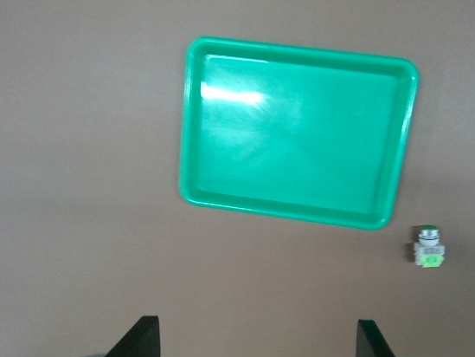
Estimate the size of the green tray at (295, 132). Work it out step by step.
Real size ≈ 33.7 cm
Edge pixels: (183, 121), (405, 146)
Size in the image = √((405 - 183)² + (146 - 121)²) = 223 px
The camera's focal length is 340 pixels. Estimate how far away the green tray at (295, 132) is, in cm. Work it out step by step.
Distance from the camera = focal length × real size / size in the image = 340 × 33.7 / 223 = 51.4 cm
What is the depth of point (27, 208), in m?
0.592
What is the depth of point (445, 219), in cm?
53.9
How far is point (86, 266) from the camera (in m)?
0.610
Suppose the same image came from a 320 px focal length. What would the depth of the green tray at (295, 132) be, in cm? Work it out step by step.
Distance from the camera = focal length × real size / size in the image = 320 × 33.7 / 223 = 48.4 cm
